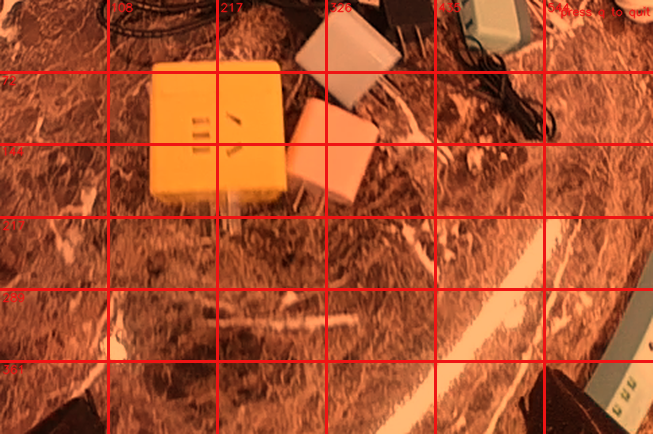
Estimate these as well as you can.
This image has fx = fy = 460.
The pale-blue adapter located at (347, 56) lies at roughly 9.3in from the camera.
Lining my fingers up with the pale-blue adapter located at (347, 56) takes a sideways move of 1.2in to the right.
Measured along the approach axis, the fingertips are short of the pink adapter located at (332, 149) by 6.3in.
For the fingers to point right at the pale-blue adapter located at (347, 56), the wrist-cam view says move up.
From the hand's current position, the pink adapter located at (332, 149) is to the right.
